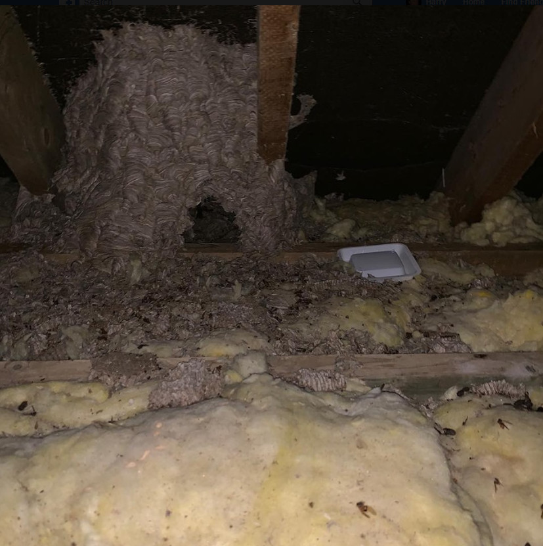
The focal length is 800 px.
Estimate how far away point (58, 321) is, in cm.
140.9
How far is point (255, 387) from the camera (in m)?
1.191
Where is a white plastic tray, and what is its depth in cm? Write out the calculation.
Location: (382, 261)
Edges: (337, 254), (419, 267)
Size in the image = sqrt((419 - 337)^2 + (267 - 254)^2) = 83 px
Actual size: about 16.5 cm
Depth = focal length * actual size / size in the image = 800 * 16.5 / 83 = 159.0 cm
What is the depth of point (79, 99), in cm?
156.9
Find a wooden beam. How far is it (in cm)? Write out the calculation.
Location: (275, 77)
Edges: (270, 161), (279, 6)
Size in the image = sqrt((279 - 270)^2 + (161 - 6)^2) = 155 px
Actual size: about 25.3 cm
Depth = focal length * actual size / size in the image = 800 * 25.3 / 155 = 130.6 cm
